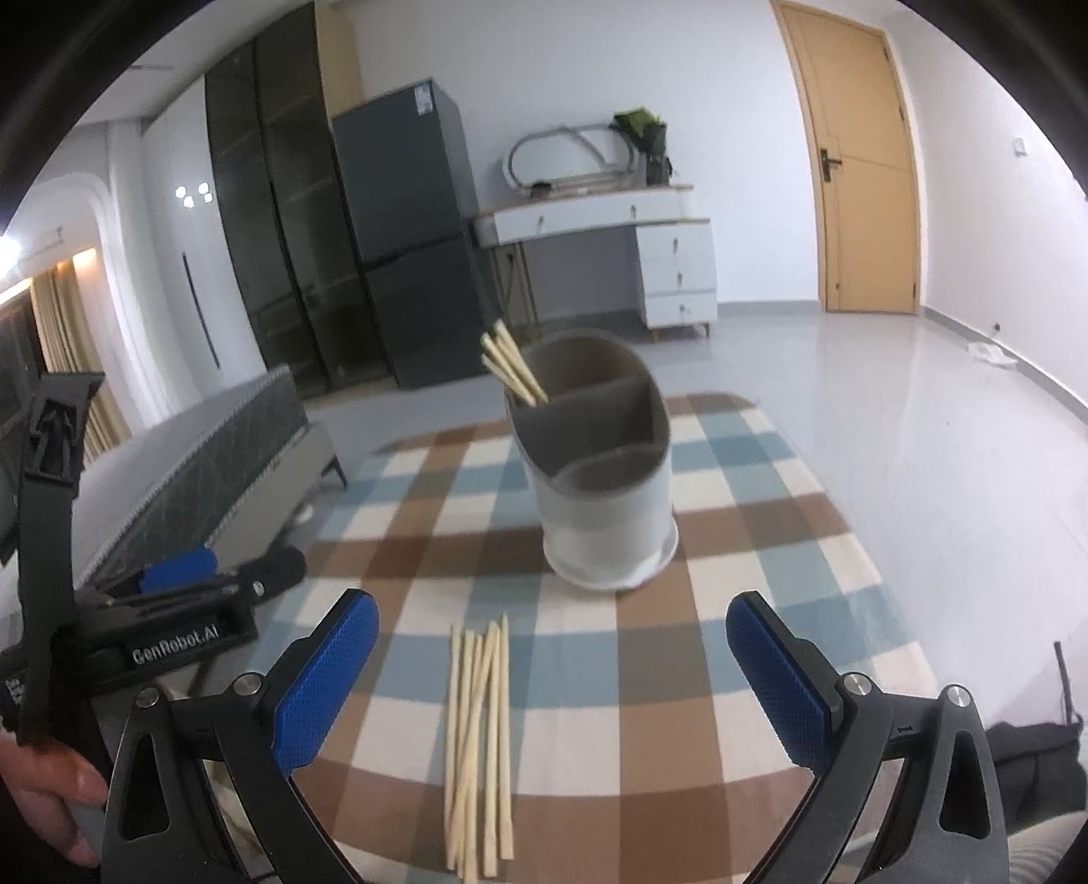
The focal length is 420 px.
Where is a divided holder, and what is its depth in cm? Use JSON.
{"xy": [599, 468], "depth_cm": 28.2}
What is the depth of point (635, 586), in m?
0.32
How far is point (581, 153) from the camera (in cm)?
159.6
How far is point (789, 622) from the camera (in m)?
0.26
